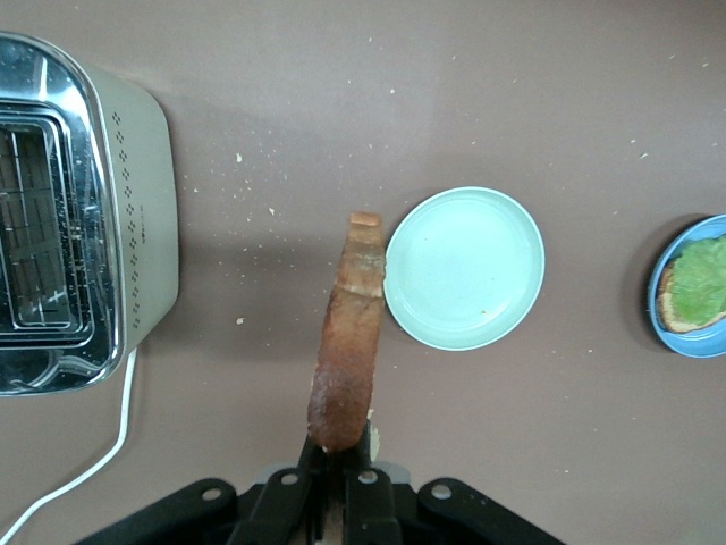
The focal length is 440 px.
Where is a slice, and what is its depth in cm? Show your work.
Position in the image: (346, 340)
Edges: (322, 327), (379, 338)
Size in the image = √((379 - 322)² + (338 - 327)²) = 58 px
Real size ≈ 1.9 cm
Distance from the camera = focal length × real size / size in the image = 440 × 1.9 / 58 = 14.4 cm
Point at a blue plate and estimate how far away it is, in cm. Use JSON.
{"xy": [657, 298], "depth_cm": 57.0}
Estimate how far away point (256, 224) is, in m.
0.491
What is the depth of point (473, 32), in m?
0.473
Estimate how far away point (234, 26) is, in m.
0.440
